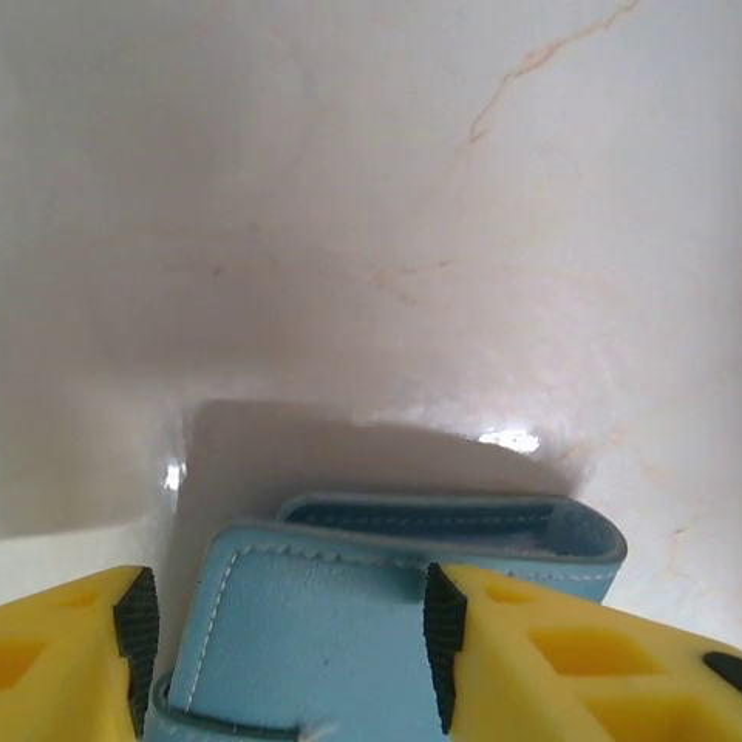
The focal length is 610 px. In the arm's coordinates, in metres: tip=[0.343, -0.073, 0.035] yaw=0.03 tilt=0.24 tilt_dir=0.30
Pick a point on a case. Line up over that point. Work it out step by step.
Case: at (311, 620)
Going straight down, the gripper lands at: (292, 596)
Error right in the image ~ 0.002 m
Error up in the image ~ -0.002 m
Image right, in the arm's axes = (cos(yaw), sin(yaw)) = (cos(0.03), sin(0.03)) = (1.000, 0.030)
Image up, in the arm's axes = (-sin(yaw), cos(yaw)) = (-0.030, 1.000)
Move = error right * image right + error up * image up = 0.002 * (1.000, 0.030) + (-0.002) * (-0.030, 1.000) = (0.002, -0.002) m
New position = tip + move = (0.343, -0.073) + (0.002, -0.002) = (0.345, -0.075) m
Length of the move = sqrt(0.002**2 + (-0.002)**2) = 0.003 m
Already lined up (within 0.02 m)? 0.003 < 0.02, so yes
